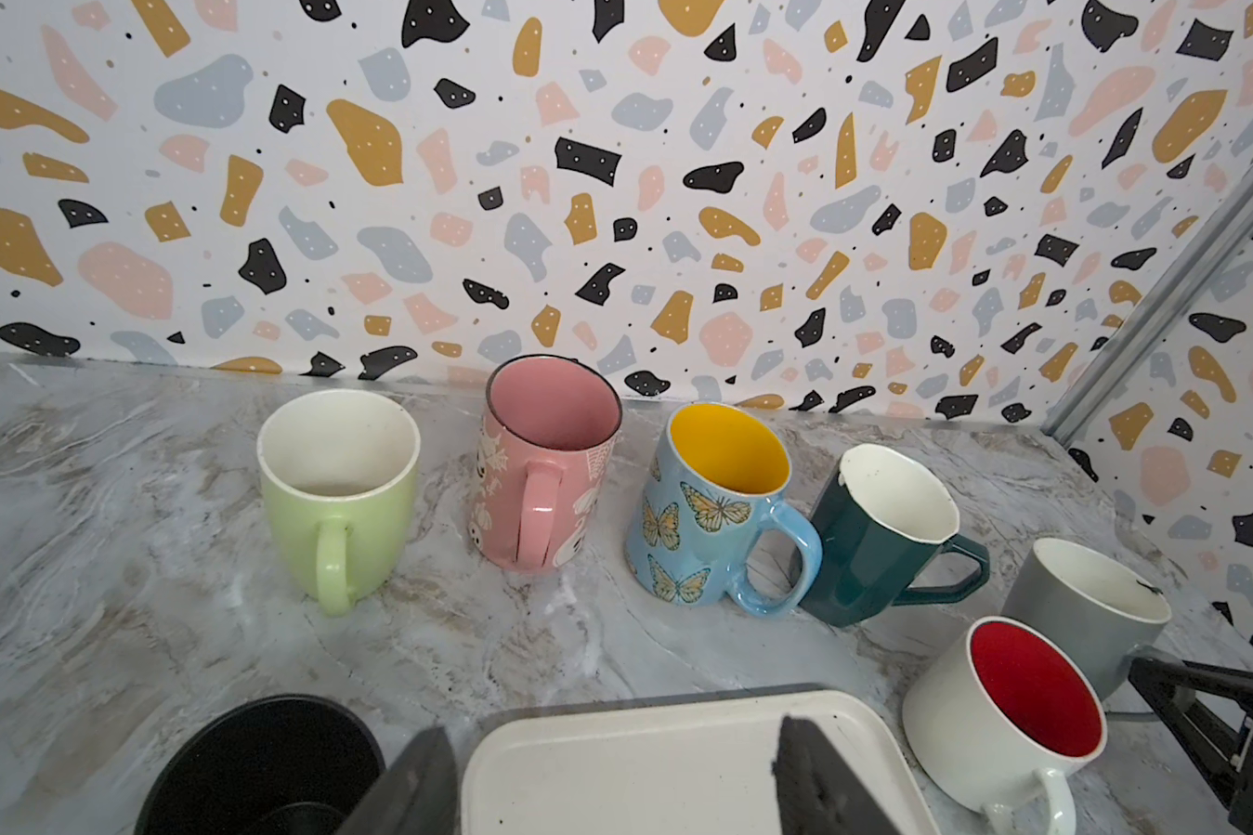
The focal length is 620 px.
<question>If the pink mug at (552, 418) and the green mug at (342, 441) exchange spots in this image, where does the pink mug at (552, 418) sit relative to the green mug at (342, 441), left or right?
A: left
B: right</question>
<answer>A</answer>
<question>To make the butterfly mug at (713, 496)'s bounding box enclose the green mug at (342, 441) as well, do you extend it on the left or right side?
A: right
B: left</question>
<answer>B</answer>
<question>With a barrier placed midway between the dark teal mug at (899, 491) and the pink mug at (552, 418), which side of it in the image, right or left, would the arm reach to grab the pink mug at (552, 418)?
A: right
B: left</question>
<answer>B</answer>
